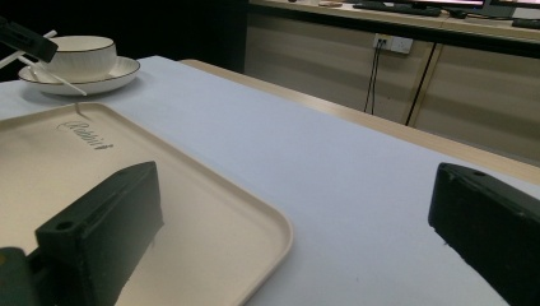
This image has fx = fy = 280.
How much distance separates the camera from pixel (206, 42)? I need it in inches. 48
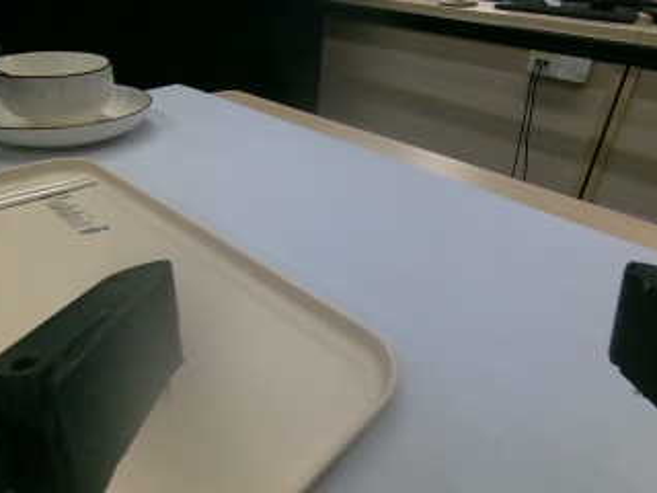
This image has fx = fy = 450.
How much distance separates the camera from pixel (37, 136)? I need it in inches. 17
